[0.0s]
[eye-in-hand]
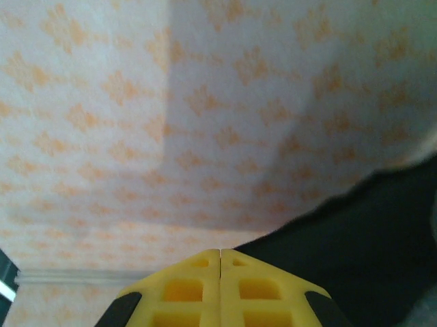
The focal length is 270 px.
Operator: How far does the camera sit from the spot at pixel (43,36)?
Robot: approximately 33.2 cm
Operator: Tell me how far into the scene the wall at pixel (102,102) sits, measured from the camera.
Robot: approximately 41.1 cm
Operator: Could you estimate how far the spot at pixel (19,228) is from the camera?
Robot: approximately 67.5 cm
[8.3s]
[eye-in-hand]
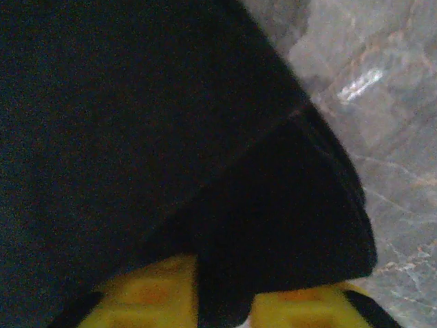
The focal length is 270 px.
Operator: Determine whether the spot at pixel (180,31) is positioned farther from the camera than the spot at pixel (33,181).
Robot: no
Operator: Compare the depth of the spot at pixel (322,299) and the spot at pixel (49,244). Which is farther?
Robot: the spot at pixel (49,244)
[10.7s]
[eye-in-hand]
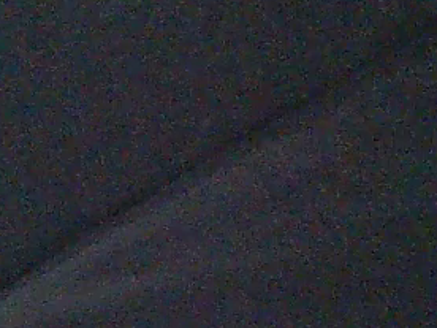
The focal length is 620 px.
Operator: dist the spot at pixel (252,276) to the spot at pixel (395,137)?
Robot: approximately 7.3 cm
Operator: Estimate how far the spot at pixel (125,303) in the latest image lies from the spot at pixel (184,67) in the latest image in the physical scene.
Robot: approximately 10.3 cm
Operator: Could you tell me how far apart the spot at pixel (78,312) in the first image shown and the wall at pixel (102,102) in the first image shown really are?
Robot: approximately 79.0 cm
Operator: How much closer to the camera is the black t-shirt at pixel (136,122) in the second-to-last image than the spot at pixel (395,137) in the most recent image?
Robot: 11.2 cm
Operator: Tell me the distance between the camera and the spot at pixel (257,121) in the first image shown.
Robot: approximately 46.0 cm
